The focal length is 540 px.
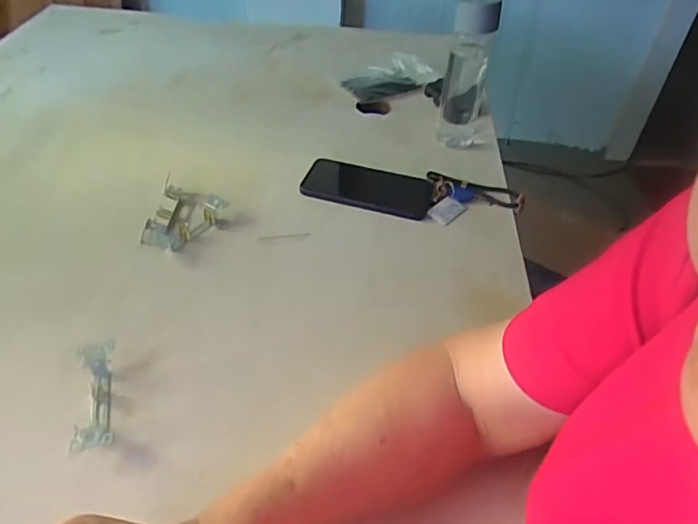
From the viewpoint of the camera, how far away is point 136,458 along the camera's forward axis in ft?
1.41

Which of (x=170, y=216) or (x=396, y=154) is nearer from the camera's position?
(x=170, y=216)

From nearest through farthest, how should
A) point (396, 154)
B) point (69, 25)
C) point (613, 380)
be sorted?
point (613, 380) → point (396, 154) → point (69, 25)

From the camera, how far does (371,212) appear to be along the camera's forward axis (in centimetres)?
68.2

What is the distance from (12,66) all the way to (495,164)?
2.679 feet

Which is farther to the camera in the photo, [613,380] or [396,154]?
[396,154]

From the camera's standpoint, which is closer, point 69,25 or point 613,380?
point 613,380

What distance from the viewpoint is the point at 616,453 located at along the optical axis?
0.27m

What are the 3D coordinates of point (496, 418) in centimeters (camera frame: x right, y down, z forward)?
(10.7, 11.3, 38.7)

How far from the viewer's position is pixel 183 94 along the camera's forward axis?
90.5 centimetres

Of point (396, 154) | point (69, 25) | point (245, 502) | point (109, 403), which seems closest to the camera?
point (245, 502)

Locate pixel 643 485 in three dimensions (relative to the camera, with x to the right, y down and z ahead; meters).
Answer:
(0.140, 0.106, 0.255)

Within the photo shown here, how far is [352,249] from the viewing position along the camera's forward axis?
0.66 m

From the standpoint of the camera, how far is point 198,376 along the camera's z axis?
517 mm

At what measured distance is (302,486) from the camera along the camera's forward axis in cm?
35.1

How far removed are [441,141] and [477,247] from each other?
9.60 inches

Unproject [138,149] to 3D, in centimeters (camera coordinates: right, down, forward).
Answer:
(-30.3, -16.2, 77.1)

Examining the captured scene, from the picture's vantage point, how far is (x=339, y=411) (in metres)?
0.38

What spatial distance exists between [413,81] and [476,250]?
18.00 inches

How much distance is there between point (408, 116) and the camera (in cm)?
86.0

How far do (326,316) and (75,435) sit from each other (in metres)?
0.27

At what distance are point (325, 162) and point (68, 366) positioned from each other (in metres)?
0.42

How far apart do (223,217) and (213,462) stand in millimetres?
308
